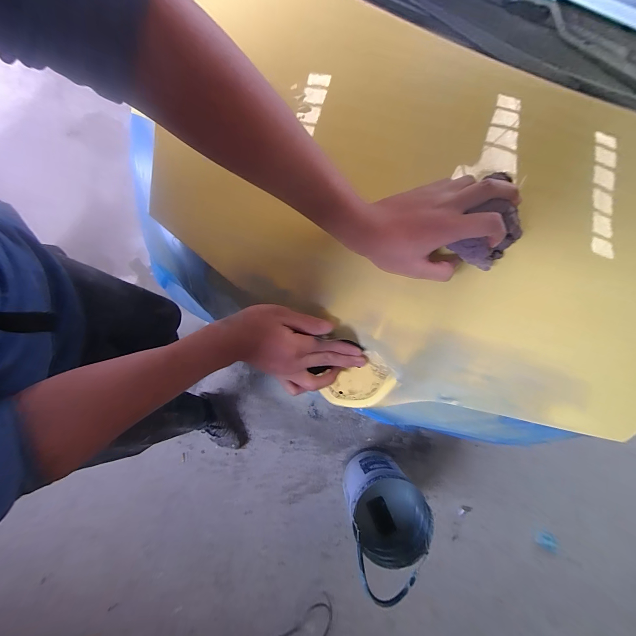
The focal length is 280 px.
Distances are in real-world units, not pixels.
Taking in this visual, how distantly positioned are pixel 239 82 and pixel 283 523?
57.67 inches

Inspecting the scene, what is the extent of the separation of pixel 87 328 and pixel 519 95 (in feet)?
2.69

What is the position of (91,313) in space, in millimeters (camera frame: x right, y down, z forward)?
(-433, -9, 534)

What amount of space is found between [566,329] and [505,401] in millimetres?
266

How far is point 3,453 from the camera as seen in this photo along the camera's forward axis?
0.26m

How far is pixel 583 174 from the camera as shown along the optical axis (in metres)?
0.47

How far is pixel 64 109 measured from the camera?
1.61 m

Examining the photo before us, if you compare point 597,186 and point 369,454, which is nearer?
point 597,186

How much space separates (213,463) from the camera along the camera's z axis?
1.26 m

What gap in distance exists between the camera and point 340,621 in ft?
3.60

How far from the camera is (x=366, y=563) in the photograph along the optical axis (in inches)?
35.42

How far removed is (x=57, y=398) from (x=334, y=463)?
3.818 ft

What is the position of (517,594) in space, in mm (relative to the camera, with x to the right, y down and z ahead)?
(822, 1138, 1149)

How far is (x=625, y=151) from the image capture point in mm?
456

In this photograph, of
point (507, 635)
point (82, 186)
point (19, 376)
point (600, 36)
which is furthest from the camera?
point (82, 186)

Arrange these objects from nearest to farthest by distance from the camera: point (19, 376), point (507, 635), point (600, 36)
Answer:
1. point (19, 376)
2. point (600, 36)
3. point (507, 635)

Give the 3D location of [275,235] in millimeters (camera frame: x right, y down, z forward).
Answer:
(-58, -114, 385)

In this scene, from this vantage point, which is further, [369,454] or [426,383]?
[369,454]

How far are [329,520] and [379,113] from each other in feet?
4.65

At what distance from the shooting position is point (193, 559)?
1193 mm

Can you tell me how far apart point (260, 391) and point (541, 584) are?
141.8cm

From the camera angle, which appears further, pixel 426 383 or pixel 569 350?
pixel 569 350

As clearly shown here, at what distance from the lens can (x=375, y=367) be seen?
368mm
